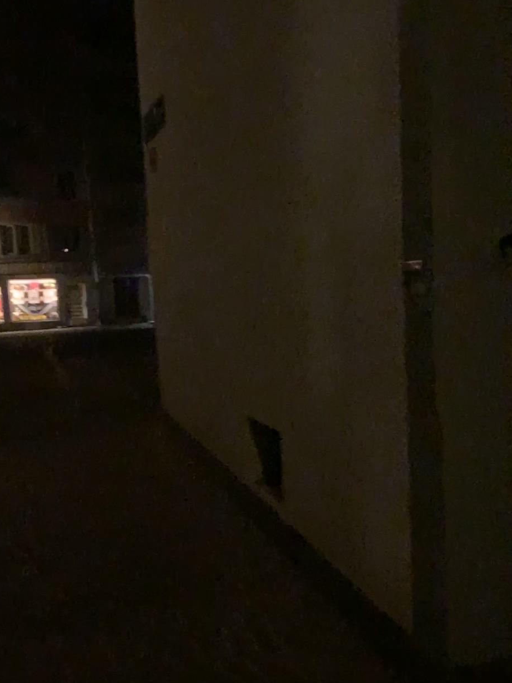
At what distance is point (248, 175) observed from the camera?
4.47 meters

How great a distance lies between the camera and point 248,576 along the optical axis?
155 inches

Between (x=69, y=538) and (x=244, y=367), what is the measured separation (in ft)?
4.20

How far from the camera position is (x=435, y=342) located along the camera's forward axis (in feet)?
8.62

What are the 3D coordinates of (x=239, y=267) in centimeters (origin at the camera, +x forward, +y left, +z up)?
(471, 8, 39)

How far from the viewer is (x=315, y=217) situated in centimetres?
359

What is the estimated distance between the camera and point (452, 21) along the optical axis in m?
2.52

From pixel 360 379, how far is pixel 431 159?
93 cm

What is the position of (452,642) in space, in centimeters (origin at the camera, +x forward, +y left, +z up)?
(272, -62, -94)

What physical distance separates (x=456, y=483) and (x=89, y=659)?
4.98 feet

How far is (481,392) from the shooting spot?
2.65 m

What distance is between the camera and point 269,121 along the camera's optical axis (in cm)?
411

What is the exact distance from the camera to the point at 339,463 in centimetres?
344

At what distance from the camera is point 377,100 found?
9.41 ft

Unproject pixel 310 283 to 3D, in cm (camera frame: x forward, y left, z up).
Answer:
(368, -23, 24)
